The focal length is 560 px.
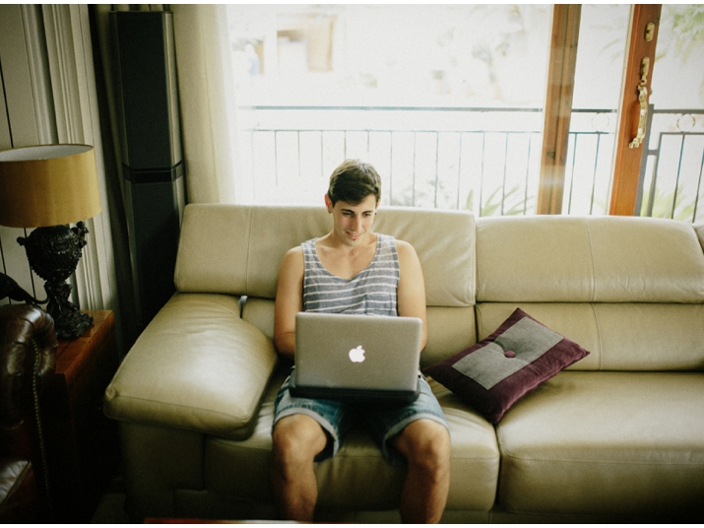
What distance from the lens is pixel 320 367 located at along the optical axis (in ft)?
4.77

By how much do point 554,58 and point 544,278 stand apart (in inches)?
45.7

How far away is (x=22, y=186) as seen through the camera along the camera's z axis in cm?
161

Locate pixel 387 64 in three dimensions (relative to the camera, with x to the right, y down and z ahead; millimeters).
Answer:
(232, -1305, 3684)

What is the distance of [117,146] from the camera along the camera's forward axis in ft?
7.81

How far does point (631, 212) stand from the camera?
2.75 meters

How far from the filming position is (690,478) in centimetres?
152

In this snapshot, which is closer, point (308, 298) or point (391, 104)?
point (308, 298)

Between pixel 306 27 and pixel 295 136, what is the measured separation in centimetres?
78

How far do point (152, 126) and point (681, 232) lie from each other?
2.04 meters

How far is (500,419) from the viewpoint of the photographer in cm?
167

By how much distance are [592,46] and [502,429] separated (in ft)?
6.18

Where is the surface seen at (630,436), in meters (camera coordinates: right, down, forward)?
(0.78, 0.48, 1.56)

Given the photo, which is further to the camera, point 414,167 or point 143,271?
point 414,167

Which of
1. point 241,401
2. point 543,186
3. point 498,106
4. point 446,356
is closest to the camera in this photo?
point 241,401

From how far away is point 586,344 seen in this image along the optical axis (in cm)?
196

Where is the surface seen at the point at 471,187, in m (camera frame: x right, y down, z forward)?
(0.86, -0.55, 4.04)

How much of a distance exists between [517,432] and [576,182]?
104 inches

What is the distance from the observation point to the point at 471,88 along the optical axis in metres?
3.67

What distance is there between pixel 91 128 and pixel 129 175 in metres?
0.24

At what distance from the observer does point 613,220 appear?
211 centimetres

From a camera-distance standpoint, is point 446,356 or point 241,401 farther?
point 446,356

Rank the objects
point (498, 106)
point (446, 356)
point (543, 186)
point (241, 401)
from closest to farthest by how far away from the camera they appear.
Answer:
point (241, 401), point (446, 356), point (543, 186), point (498, 106)
